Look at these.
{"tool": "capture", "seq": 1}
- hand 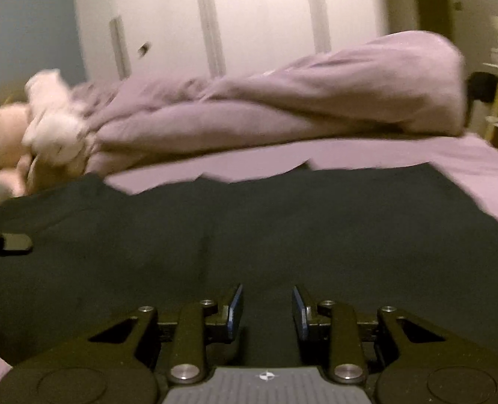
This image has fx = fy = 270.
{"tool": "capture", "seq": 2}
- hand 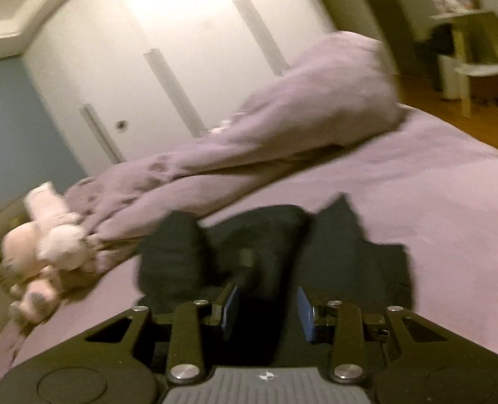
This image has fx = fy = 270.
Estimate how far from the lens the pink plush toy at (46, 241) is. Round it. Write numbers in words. Seventy-five centimetres.
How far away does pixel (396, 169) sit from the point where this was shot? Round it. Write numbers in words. Forty-two centimetres.
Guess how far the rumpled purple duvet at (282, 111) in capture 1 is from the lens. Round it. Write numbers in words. Fifty-nine centimetres.
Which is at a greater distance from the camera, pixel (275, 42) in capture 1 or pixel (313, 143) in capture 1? Pixel (275, 42) in capture 1.
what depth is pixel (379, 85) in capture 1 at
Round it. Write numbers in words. Forty-nine centimetres.
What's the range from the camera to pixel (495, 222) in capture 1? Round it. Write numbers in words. Eighteen centimetres.
